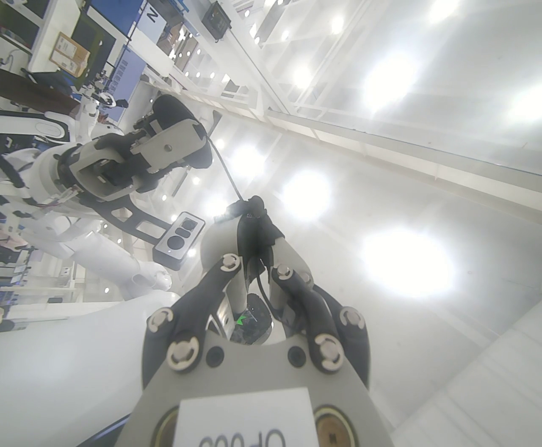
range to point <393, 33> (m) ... 2.58
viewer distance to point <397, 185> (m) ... 2.41
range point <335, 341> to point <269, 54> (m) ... 5.71
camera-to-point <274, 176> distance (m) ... 3.84
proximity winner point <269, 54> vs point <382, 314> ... point <382, 314>
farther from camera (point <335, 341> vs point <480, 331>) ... point <480, 331>
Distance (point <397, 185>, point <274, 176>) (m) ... 2.10
